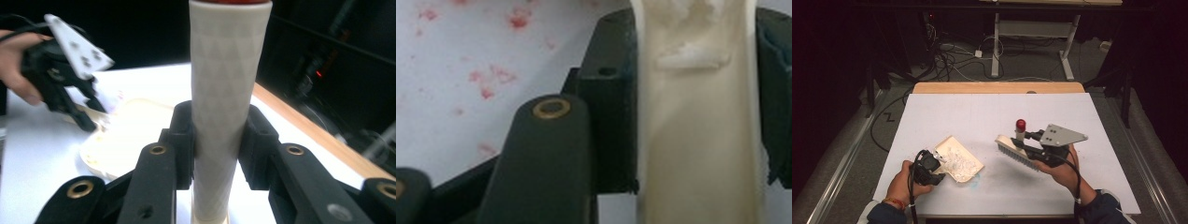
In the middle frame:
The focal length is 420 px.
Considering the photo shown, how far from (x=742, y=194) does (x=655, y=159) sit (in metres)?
0.022

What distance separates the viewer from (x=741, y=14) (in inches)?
3.46

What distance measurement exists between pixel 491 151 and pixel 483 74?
21mm

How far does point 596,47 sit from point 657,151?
0.098 ft

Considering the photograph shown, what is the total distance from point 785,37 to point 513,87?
0.073 m

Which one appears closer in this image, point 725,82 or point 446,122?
point 725,82

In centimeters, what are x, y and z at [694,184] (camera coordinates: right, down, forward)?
(2.3, 1.7, 9.6)

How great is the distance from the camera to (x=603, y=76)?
75 mm

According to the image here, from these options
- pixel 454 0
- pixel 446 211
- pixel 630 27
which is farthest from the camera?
pixel 454 0

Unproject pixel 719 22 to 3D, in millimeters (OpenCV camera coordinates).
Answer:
(28, -20, 91)

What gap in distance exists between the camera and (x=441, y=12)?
12.1 cm

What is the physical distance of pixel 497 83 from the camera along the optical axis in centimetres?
12.0

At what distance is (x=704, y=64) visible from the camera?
0.092m

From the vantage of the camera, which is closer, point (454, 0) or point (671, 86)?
point (671, 86)

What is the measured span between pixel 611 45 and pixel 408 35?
6.8 centimetres

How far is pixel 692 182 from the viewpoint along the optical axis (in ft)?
0.314

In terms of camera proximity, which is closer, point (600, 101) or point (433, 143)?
point (600, 101)

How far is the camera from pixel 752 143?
0.297 ft

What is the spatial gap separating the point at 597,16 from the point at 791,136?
6.0 centimetres

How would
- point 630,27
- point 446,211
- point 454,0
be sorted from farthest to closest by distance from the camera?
point 454,0 → point 630,27 → point 446,211

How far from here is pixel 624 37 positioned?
8.4 centimetres

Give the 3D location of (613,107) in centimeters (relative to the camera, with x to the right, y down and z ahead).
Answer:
(0.4, -0.1, 7.3)

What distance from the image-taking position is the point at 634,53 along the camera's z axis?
3.22 inches
